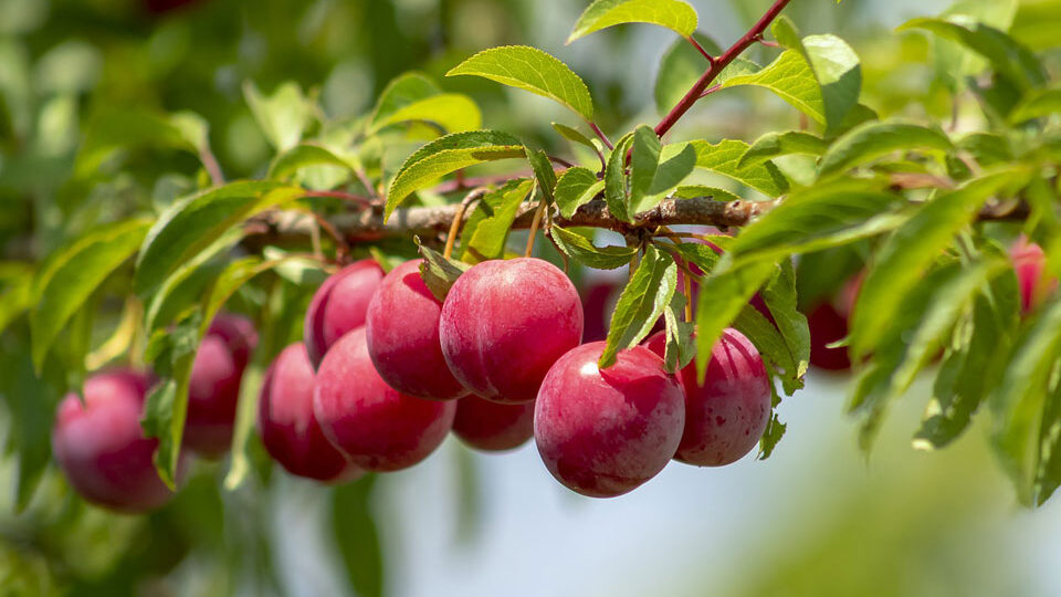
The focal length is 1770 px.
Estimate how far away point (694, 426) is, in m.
0.498
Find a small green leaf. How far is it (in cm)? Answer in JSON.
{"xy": [201, 227], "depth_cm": 58.4}
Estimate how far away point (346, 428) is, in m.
0.556
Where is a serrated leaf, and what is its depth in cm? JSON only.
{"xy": [914, 257], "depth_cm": 42.4}
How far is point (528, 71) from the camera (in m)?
0.516
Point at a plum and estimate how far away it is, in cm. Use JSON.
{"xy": [608, 420], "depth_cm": 48.0}
